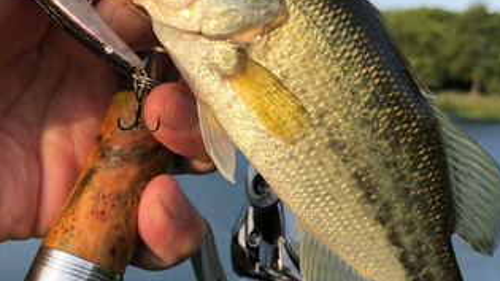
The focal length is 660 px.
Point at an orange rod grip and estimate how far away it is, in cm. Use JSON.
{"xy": [110, 192], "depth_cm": 18.6}
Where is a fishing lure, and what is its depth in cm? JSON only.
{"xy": [78, 16], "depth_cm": 16.0}
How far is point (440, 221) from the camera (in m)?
0.19
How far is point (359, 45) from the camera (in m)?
0.18
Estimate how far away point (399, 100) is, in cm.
18.5
